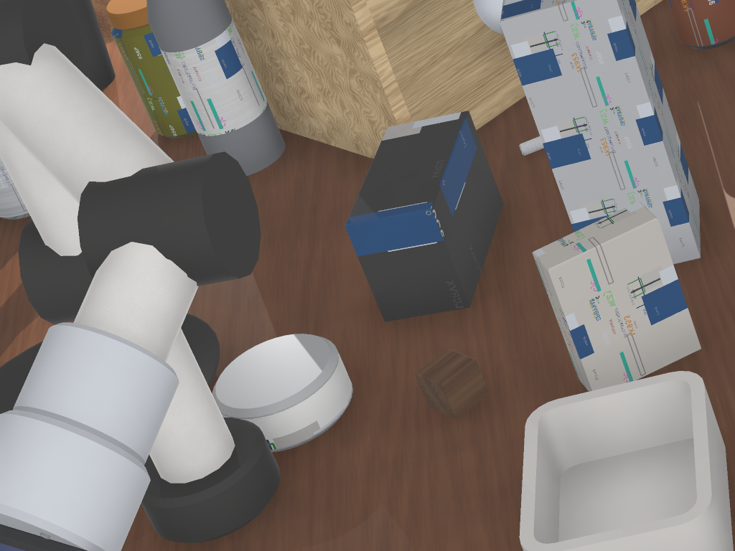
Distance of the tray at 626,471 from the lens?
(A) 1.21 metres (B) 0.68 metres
A
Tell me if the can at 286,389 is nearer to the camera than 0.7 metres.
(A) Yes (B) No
B
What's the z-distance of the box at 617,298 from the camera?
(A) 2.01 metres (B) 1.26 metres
B
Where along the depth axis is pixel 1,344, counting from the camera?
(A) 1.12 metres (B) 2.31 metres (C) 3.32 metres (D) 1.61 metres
D
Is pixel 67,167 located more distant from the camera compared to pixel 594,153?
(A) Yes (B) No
B
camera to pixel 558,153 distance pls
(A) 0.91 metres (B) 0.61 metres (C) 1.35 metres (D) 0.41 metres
C
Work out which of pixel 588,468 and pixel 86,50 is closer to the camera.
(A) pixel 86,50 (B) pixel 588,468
B
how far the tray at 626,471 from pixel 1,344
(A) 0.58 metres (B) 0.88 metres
A
